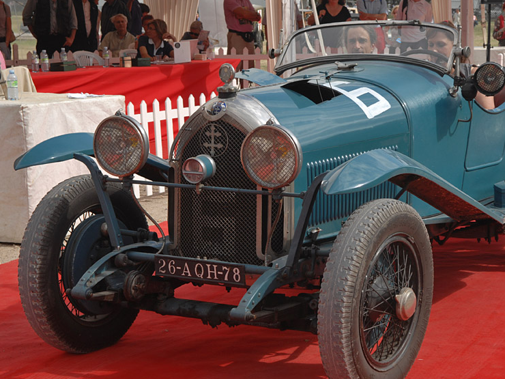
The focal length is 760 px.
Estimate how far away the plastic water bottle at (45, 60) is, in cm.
943.8
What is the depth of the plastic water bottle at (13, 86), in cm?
616.0
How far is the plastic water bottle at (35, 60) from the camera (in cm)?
960.2
